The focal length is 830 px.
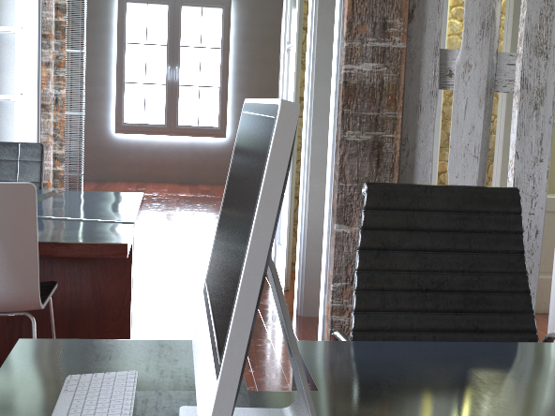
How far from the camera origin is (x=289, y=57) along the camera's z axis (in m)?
5.62

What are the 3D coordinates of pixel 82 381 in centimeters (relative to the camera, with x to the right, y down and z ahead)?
(-32, 28, 137)

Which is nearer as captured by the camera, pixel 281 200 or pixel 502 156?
pixel 281 200

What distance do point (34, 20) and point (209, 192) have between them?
5.85 m

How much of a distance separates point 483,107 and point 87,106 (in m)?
9.98

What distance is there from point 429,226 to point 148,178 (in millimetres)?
10171

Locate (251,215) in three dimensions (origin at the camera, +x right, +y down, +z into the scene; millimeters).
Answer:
(-29, 9, 949)

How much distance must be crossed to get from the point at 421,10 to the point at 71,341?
1.40 m

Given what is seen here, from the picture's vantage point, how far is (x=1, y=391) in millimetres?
1337

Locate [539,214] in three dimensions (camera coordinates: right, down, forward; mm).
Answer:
(799, 19, 2521)

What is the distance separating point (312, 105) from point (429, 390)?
10.9ft

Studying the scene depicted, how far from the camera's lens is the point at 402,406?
135 centimetres

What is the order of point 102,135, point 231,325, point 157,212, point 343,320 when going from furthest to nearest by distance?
point 102,135
point 157,212
point 343,320
point 231,325

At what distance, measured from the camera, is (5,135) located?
18.8 feet

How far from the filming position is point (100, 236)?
129 inches

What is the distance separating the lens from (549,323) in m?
4.23

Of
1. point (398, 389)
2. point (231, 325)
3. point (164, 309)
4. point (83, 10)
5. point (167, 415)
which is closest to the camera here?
point (231, 325)

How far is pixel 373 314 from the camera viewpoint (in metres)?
2.07

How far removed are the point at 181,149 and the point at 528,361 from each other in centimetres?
1064

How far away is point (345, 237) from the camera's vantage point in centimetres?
241

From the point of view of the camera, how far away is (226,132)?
1197 cm

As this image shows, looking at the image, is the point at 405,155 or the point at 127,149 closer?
the point at 405,155
